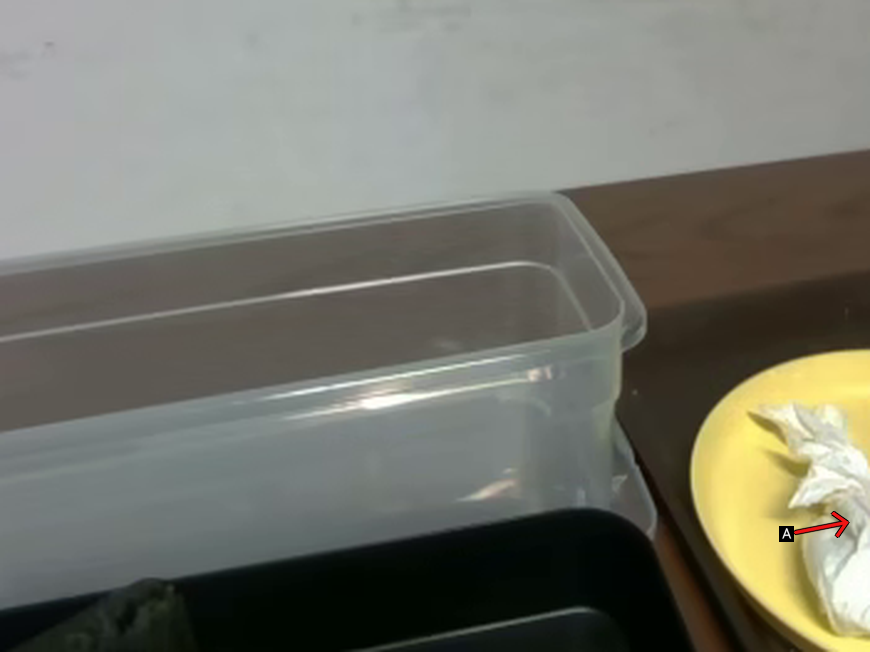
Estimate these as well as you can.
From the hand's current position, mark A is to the right.
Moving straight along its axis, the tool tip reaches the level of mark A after 0.155 m.
